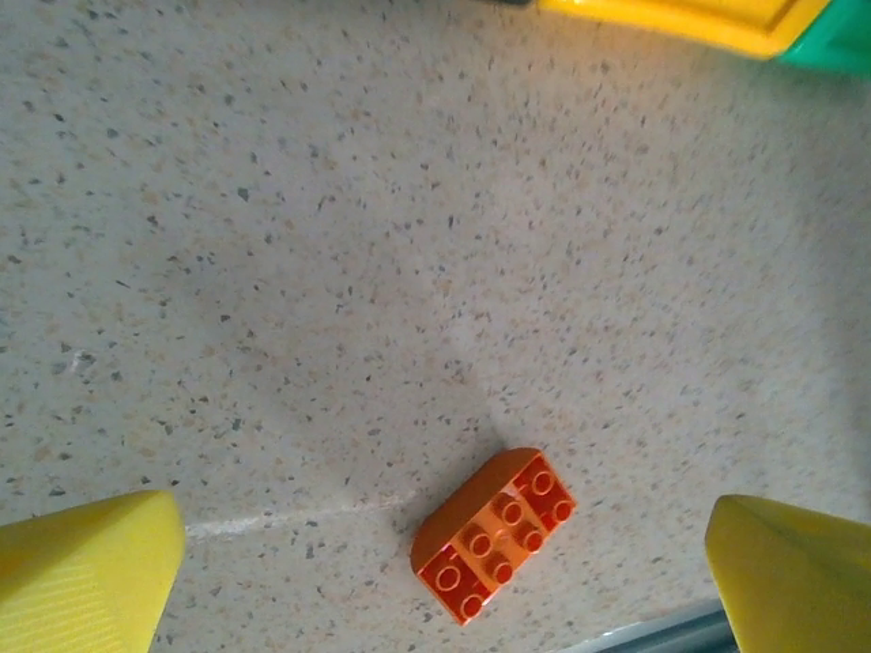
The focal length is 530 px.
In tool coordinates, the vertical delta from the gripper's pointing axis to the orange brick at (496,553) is 0.09 metres down.
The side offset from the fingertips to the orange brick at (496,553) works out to 0.02 metres to the right.
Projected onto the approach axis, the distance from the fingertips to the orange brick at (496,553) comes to 0.07 metres.
